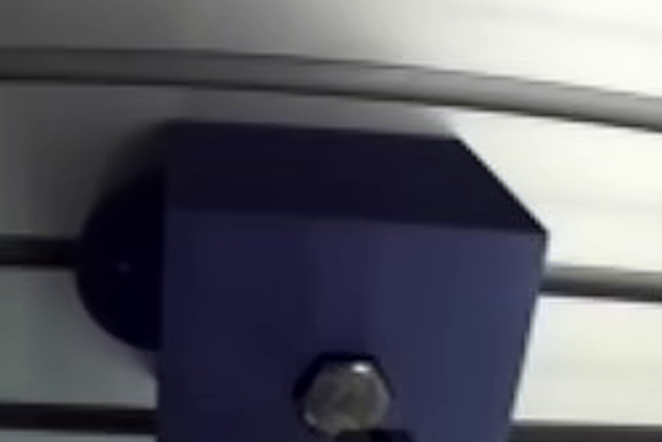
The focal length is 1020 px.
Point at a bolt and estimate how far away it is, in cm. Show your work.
Position in the image: (345, 395)
Edge pixels: (300, 398), (390, 398)
Apparent size = 390 - 300 = 90 px
Real size ≈ 1.8 cm
Depth = focal length · real size / apparent size = 1020 · 1.8 / 90 = 20.4 cm
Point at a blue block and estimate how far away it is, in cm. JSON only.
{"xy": [258, 303], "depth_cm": 19.4}
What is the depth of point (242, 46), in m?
0.238
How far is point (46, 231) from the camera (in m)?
0.260
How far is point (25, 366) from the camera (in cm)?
27.9
